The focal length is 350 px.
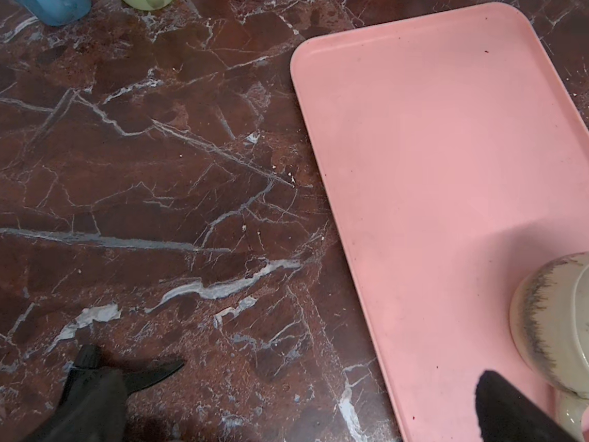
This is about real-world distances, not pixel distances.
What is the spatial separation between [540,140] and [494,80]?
2.85 inches

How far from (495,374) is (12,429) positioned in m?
0.318

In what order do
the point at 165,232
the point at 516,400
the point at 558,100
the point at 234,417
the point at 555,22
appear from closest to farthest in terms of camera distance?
the point at 516,400, the point at 234,417, the point at 165,232, the point at 558,100, the point at 555,22

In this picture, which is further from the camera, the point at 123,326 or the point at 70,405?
the point at 123,326

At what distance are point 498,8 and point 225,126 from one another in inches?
12.58

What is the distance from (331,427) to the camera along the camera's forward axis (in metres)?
0.273

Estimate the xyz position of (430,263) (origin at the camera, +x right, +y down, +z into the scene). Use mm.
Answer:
(119, 34, 302)

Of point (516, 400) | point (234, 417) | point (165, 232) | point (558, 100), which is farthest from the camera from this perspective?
point (558, 100)

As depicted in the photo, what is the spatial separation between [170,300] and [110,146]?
138 mm

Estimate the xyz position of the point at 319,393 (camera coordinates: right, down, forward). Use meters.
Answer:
(0.020, 0.124, 0.278)

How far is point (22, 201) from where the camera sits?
293mm

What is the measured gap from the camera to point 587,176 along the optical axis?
0.331m

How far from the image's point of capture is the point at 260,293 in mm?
291

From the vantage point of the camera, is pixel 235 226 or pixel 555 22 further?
pixel 555 22

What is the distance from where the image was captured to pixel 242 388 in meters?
0.275

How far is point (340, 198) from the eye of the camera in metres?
0.310

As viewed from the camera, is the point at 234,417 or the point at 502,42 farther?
the point at 502,42

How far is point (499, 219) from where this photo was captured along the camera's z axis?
1.035 ft

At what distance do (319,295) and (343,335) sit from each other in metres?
0.035

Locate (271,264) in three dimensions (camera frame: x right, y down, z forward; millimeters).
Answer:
(-19, 33, 296)

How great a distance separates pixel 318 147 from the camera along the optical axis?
31.8 centimetres

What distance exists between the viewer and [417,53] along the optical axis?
1.144 ft

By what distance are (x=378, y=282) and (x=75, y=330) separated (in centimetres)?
24.0
